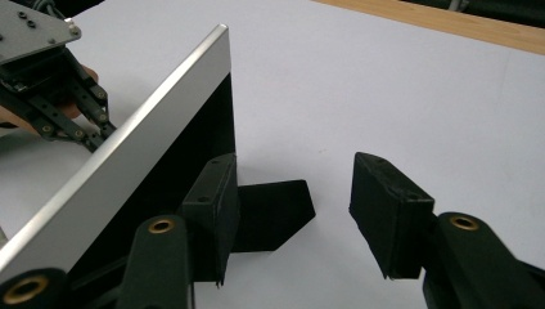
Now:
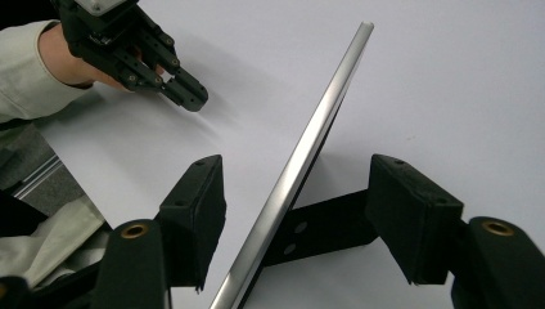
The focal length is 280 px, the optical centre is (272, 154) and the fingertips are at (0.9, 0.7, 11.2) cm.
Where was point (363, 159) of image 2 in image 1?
[277, 170]
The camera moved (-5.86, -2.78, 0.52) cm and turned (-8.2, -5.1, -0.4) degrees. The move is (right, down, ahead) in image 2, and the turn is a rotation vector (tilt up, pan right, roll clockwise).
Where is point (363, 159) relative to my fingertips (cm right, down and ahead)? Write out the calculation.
Same point in image 1: (277, 170)
Lens distortion: small
Without the rotation = (277, 170) rotated by (8.2, 5.1, 0.4) degrees = (302, 130)
Disparity in x = 302 − 363 = -61 px
Pixels from centre = 302 − 272 = 30 px
Depth = (focal length × move right − pixels from centre × move ahead) ÷ disparity = (280 × (-5.86) − 30 × 0.52) ÷ (-61) = (-1640.8 − 15.6) ÷ (-61) = -1656.4 ÷ (-61) = 27.2 cm
Right of the camera = (x − centre x) × depth ÷ focal length = (363 − 272) × 27.2 ÷ 280 = 8.8 cm
Down from the camera = (y − centre y) × depth ÷ focal length = (159 − 154) × 27.2 ÷ 280 = 0.5 cm
Offset = (right, down, depth) − fingertips = (8.8, 0.5, 27.2) − (0.9, 0.7, 11.2) = (7.9, -0.2, 16.0) cm
Between the fingers? no
